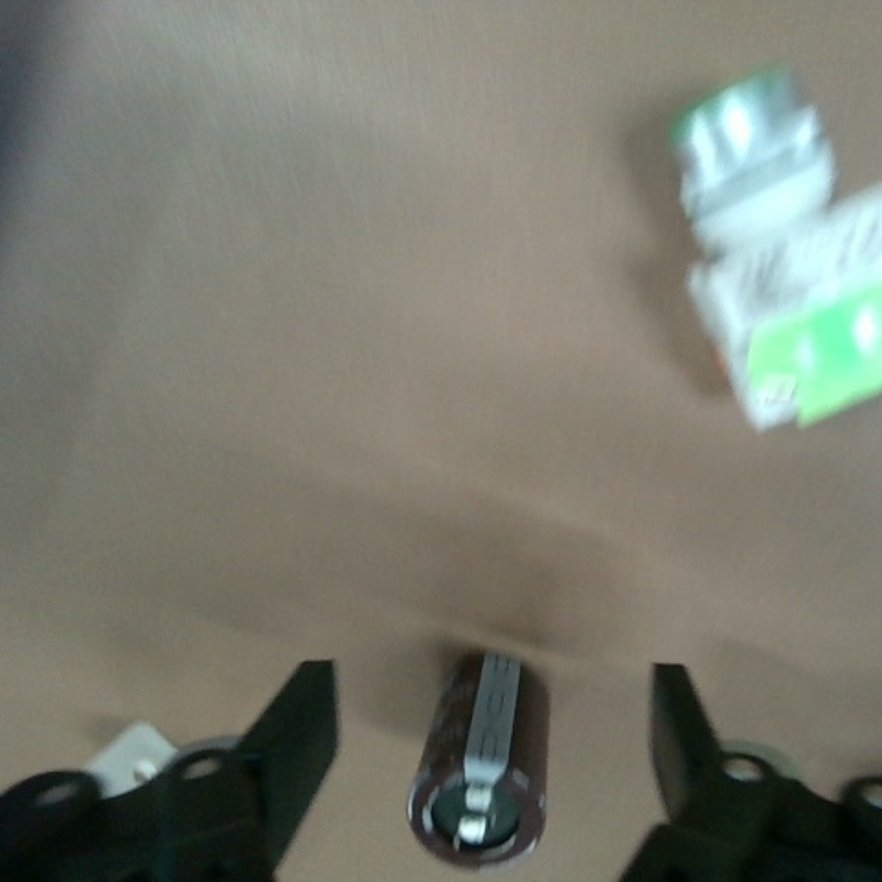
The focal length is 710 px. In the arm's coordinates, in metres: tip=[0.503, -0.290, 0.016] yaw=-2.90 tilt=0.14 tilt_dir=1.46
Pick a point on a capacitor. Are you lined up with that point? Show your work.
Capacitor: at (480, 785)
Where the gripper would land: (492, 718)
Offset right in the picture ≈ 0.000 m
Offset up in the picture ≈ -0.001 m
Picture right, in the arm's axes = (cos(yaw), sin(yaw)) = (cos(-2.90), sin(-2.90)) = (-0.971, -0.239)
Picture up, in the arm's axes = (-sin(yaw), cos(yaw)) = (0.239, -0.971)
Move = offset right × picture right + offset up × picture up = 0.000 × (-0.971, -0.239) + (-0.001) × (0.239, -0.971) = (0.000, 0.001) m
Target = tip + move = (0.503, -0.290) + (0.000, 0.001) = (0.503, -0.289) m
Distance to move = √(0.000² + 0.001²) = 0.001 m
Lined up (within 0.02 m)? 0.001 < 0.02, so yes
